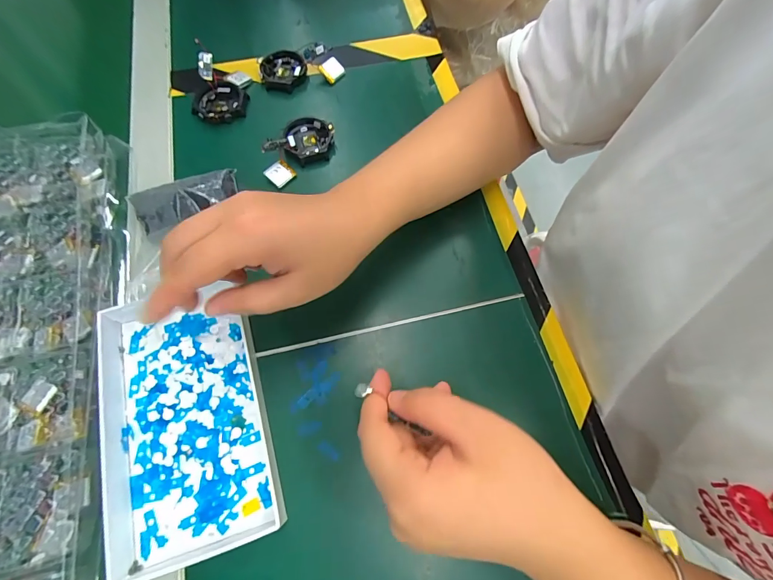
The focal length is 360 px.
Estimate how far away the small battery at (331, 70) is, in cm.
38.6
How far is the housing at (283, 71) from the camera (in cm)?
38.7
